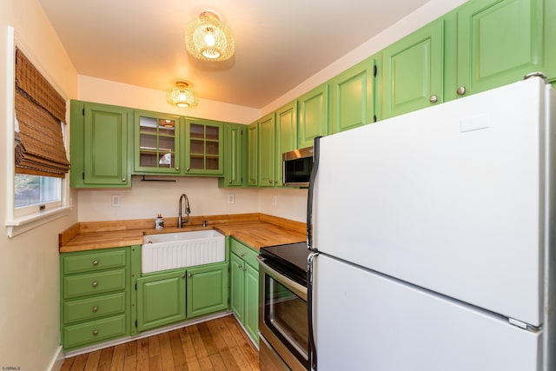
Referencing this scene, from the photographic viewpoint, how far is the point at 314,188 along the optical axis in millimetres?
1062

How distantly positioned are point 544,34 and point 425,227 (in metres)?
0.83

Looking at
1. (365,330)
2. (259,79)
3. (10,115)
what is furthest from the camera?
(259,79)

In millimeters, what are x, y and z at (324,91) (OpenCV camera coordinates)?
(328, -662, 1695)

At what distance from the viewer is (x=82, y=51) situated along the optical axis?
192 centimetres

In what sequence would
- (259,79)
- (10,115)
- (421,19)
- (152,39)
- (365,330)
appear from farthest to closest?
(259,79)
(152,39)
(421,19)
(10,115)
(365,330)

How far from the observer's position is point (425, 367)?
652 millimetres

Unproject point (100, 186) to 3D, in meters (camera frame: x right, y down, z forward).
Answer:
(-1.61, 0.01, 2.18)

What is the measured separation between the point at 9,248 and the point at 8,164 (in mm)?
386

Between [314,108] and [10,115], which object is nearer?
[10,115]

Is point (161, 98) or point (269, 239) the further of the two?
point (161, 98)

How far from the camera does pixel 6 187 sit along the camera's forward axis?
1.08 m

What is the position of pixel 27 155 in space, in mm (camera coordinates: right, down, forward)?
(-1281, -155, 1228)

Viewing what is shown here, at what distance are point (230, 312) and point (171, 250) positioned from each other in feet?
3.01

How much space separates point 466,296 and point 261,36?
6.07 ft

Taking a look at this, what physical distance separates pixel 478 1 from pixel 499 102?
80cm

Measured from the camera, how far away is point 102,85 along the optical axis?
2.43 m

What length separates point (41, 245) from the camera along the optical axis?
1462 millimetres

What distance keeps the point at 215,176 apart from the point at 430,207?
2456mm

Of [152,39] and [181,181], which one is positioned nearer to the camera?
[152,39]

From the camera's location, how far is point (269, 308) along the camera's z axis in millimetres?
1667

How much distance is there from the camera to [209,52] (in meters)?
1.57

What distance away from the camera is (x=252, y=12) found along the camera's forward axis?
1.49 metres
